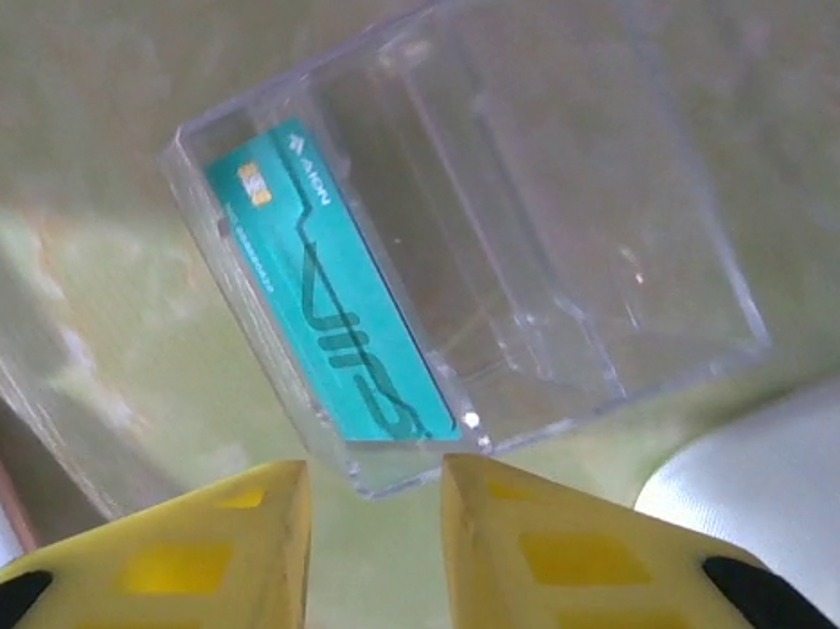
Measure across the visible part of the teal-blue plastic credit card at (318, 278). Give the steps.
Physical span ~ 8.8 cm
Edges: (249, 141), (400, 439)
Span in the image = sqrt((400 - 249)**2 + (439 - 141)**2) = 334 px
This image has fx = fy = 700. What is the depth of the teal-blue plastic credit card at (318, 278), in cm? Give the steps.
Distance from the camera = focal length * physical span / span in the image = 700 * 8.8 / 334 = 18.4 cm
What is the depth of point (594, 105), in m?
0.210
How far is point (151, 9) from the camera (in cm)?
20.3
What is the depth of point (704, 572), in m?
0.061
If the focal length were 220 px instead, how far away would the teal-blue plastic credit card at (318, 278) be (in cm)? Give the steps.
Distance from the camera = focal length * physical span / span in the image = 220 * 8.8 / 334 = 5.8 cm
